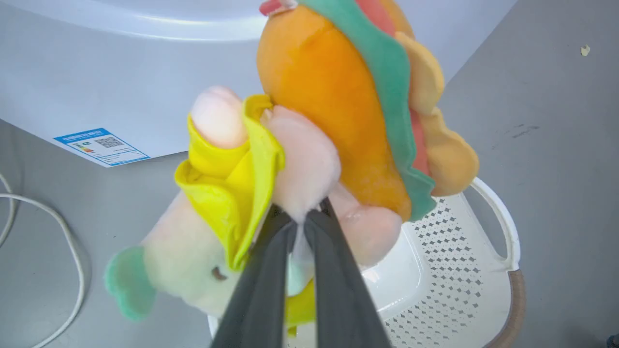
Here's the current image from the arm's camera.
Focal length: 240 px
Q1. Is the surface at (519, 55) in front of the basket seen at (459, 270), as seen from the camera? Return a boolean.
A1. False

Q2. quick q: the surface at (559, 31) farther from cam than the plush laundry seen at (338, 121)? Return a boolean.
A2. True

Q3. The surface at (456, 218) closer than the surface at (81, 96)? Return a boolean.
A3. False

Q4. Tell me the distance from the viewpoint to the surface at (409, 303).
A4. Roughly 34.2 cm

